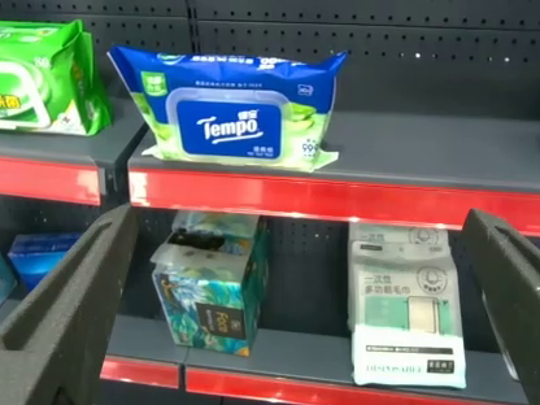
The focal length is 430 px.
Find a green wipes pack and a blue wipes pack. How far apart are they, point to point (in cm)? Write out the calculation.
Green wipes pack: pixel (1, 75), depth: about 41.4 cm
Blue wipes pack: pixel (235, 109), depth: about 37.8 cm
Offset in the image plane: about 23.6 cm
Depth offset = 41.4 - 37.8 = 3.6 cm
Total distance = sqrt(offset in the image plane^2 + depth offset^2) = sqrt(23.6^2 + 3.6^2) = 23.9 cm
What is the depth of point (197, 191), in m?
0.428
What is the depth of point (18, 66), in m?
0.407
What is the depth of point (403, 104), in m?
0.534
